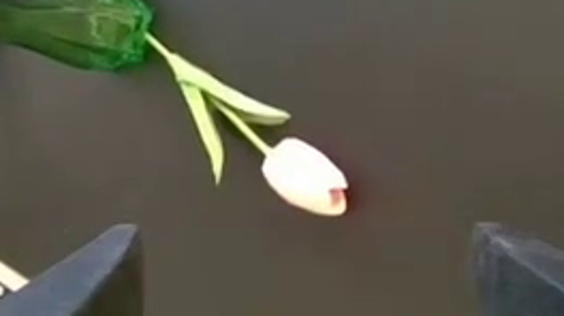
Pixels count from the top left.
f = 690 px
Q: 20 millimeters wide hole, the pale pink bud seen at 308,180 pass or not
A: No.
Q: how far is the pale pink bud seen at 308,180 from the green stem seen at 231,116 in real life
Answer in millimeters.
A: My estimate is 68 millimeters.
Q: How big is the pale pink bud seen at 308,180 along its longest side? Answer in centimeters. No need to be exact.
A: Around 5 centimeters long.
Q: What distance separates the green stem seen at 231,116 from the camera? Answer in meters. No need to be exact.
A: Approximately 0.42 meters.
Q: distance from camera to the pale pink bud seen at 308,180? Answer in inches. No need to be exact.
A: 15 inches.
